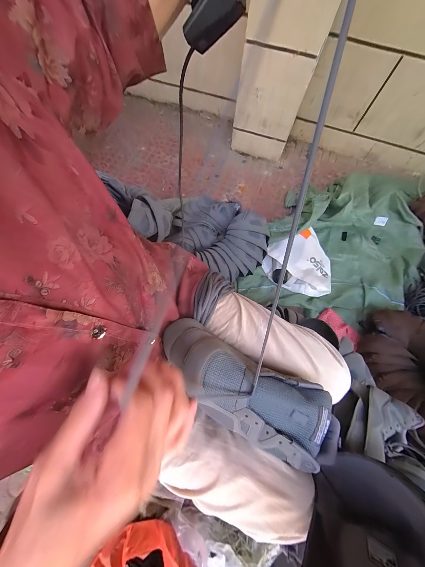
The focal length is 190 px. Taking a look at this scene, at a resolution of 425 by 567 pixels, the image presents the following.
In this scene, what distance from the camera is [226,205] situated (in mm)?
742

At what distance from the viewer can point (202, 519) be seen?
54.6 centimetres

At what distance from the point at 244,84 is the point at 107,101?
2.947 feet

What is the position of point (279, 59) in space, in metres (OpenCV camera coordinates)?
(0.250, -0.837, 0.715)

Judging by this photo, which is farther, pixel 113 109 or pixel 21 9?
pixel 113 109

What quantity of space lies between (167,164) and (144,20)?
86.6 cm

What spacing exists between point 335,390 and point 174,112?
1.404m

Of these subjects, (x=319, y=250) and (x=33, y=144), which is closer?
(x=33, y=144)

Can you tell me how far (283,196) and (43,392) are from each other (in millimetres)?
1141

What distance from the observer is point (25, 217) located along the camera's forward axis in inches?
5.25

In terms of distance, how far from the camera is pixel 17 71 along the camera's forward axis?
151 millimetres

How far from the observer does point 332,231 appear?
3.107 feet

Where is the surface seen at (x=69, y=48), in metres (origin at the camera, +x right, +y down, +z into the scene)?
(-0.136, -0.223, 0.182)

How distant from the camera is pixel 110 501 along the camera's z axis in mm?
111

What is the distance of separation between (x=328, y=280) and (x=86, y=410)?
0.863m

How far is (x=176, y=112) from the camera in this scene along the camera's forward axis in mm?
1057

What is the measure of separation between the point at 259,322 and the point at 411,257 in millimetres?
1028

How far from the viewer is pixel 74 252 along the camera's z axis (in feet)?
0.519

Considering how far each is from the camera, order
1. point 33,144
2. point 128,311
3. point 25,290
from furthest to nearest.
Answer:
point 128,311 > point 33,144 > point 25,290

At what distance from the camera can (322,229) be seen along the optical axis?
36.80 inches

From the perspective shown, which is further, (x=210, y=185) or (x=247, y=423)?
(x=210, y=185)

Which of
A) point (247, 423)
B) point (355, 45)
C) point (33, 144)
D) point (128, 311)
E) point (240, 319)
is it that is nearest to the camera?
point (33, 144)

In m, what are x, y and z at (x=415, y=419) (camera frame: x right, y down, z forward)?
(0.396, 0.265, 0.374)
